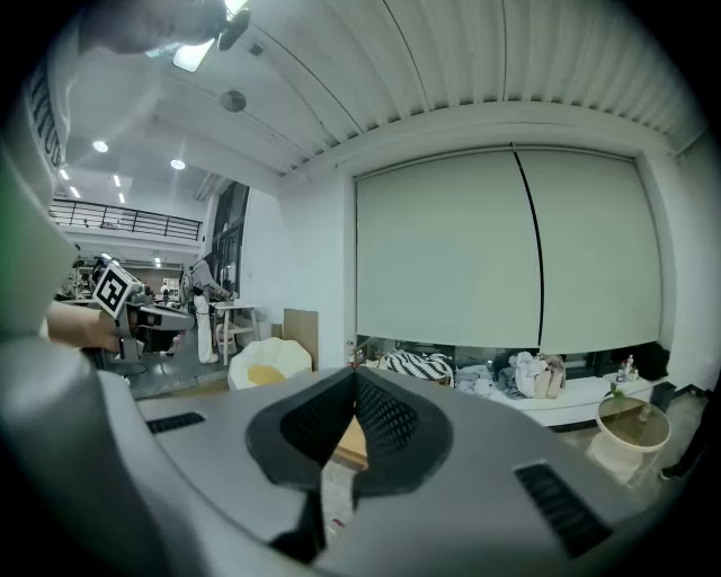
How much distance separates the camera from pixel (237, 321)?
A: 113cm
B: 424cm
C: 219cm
C
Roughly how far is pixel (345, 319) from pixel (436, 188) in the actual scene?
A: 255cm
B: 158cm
B
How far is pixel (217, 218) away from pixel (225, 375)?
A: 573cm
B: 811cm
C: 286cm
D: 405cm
A
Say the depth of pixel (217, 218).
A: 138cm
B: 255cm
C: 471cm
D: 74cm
C
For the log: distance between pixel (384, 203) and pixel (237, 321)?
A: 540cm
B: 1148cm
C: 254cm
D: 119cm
C
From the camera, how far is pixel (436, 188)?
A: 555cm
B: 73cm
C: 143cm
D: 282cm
C
